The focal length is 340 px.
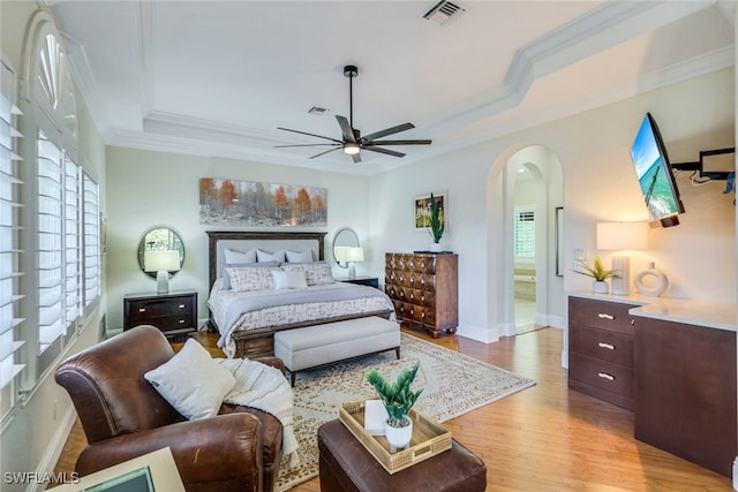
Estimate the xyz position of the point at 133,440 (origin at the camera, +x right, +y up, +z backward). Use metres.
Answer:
(-1.00, -0.82, -1.44)

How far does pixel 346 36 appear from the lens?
2.69m

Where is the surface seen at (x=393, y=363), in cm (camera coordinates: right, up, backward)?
(27, -129, -373)

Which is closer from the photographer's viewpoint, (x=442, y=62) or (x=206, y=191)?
(x=442, y=62)

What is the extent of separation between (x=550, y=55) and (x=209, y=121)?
4140mm

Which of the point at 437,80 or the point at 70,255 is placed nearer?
the point at 70,255

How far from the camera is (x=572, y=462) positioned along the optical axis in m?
2.13

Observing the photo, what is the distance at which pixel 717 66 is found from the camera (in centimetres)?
262

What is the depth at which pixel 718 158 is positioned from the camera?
104 inches

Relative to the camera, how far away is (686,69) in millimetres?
2750

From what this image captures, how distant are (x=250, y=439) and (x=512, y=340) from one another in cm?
405

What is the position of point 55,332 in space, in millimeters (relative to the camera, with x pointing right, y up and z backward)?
(-1882, -520, -2045)

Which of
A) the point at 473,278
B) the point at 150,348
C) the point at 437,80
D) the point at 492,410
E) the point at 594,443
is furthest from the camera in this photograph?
the point at 473,278

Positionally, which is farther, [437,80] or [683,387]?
[437,80]

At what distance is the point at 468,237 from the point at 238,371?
11.7 feet

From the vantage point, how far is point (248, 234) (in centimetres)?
548

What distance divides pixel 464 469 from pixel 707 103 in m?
3.34

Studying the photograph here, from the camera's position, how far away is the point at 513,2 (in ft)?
7.63

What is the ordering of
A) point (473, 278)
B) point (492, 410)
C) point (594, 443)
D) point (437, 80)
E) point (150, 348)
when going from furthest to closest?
point (473, 278)
point (437, 80)
point (492, 410)
point (594, 443)
point (150, 348)

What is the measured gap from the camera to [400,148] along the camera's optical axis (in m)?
5.59

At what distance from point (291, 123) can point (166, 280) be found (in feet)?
9.04

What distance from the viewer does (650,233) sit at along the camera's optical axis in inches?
120

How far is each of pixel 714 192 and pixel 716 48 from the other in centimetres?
107
